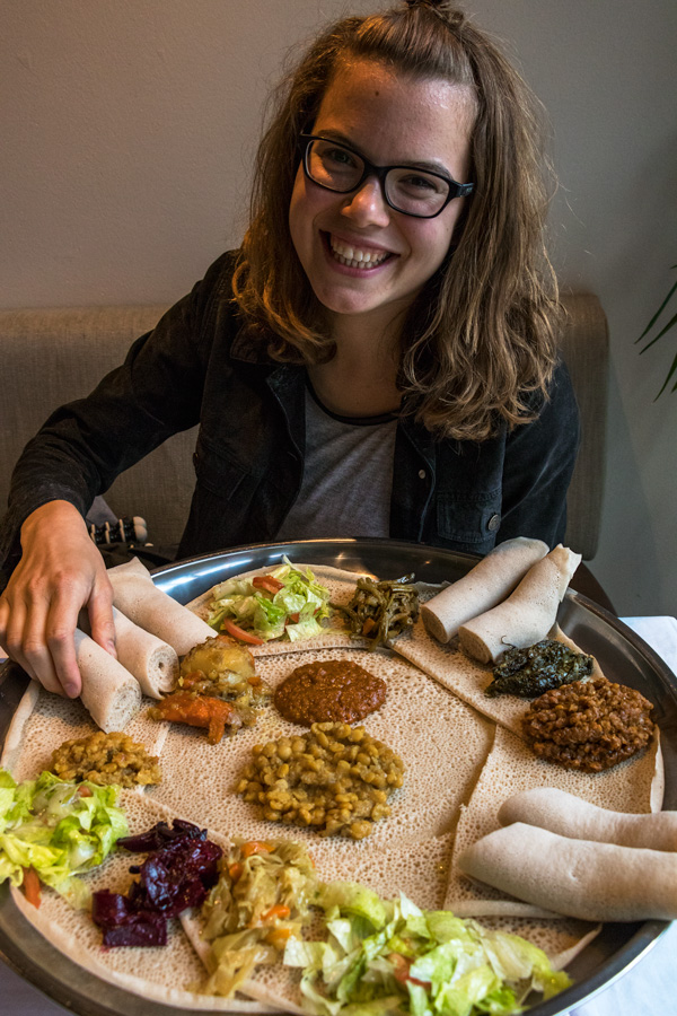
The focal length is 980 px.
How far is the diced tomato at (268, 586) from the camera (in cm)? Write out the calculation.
Opposite edges: (253, 577), (280, 590)
Real size ≈ 2.4 cm
Apparent size = √((280 − 253)² + (590 − 577)²) = 30 px
Depth = focal length × real size / apparent size = 980 × 2.4 / 30 = 78.4 cm
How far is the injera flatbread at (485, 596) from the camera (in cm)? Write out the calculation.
Opposite edges: (427, 630), (541, 540)
Real size ≈ 11.3 cm
Apparent size = √((541 − 427)² + (630 − 540)²) = 145 px
Depth = focal length × real size / apparent size = 980 × 11.3 / 145 = 76.4 cm
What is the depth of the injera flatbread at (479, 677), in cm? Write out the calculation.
Opposite edges: (391, 641), (521, 734)
Real size ≈ 11.7 cm
Apparent size = √((521 − 391)² + (734 − 641)²) = 160 px
Depth = focal length × real size / apparent size = 980 × 11.7 / 160 = 71.7 cm
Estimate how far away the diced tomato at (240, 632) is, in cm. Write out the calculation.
Opposite edges: (223, 620), (261, 644)
Real size ≈ 3.5 cm
Apparent size = √((261 − 223)² + (644 − 620)²) = 45 px
Depth = focal length × real size / apparent size = 980 × 3.5 / 45 = 76.2 cm
